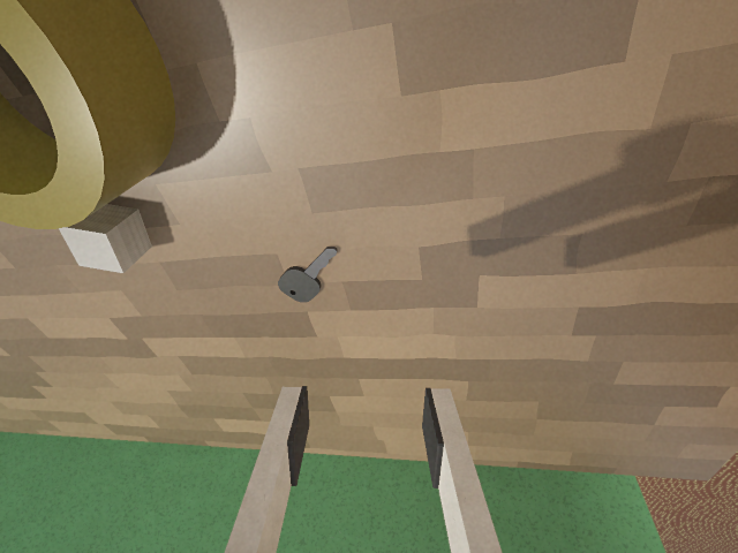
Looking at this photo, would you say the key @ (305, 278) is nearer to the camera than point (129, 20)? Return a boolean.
false
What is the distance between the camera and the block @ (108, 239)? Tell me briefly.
Looks like 187 mm.
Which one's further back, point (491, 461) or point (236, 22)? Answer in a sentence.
It's point (491, 461).
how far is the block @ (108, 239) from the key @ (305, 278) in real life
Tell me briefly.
104 mm or so.
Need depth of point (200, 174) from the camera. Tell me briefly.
Somewhere near 185 mm.
